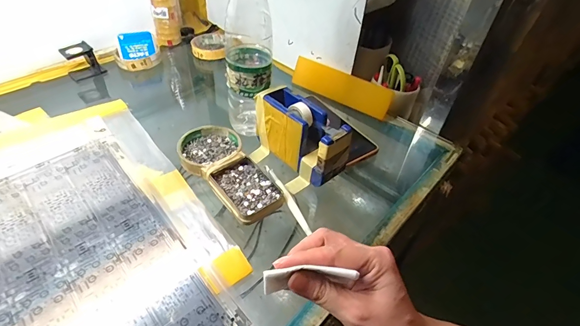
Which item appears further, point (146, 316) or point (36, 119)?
point (36, 119)

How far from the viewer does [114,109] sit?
49.9 centimetres

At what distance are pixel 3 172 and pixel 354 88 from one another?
1.677 feet

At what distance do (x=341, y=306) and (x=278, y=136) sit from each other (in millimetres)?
250

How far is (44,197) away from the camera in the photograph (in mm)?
375

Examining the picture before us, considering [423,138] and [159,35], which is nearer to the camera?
[423,138]

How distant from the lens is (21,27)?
578mm

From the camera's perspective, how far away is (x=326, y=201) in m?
0.86

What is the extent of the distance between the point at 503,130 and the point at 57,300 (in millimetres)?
1220

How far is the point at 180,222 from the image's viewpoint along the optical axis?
35.6cm

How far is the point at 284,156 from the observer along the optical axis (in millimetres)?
448

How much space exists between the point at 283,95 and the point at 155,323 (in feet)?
0.99

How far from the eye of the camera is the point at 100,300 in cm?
29.2

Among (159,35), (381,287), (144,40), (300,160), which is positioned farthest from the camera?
(159,35)

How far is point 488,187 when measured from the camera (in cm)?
118.7

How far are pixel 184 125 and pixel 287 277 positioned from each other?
2.191ft

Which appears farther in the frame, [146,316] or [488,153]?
[488,153]

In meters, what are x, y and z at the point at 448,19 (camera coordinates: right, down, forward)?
(0.250, -0.226, 0.516)

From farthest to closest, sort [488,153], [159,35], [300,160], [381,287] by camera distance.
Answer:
[488,153] > [159,35] > [300,160] > [381,287]

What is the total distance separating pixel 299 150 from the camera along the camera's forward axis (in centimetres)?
41.7

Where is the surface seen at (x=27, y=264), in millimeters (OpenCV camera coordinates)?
(-251, 97, 315)

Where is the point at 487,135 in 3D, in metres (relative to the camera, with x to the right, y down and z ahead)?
(0.610, -0.085, 1.015)

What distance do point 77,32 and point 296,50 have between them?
0.43 m
